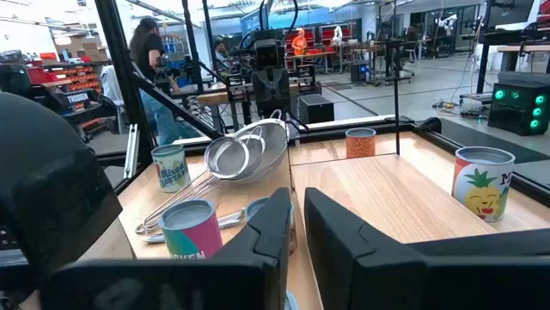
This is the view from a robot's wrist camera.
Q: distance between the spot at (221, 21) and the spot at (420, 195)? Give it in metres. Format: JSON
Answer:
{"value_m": 3.621}
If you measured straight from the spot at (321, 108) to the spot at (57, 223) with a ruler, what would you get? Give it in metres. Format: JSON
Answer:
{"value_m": 2.553}
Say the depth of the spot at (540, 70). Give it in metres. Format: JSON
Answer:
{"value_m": 3.414}
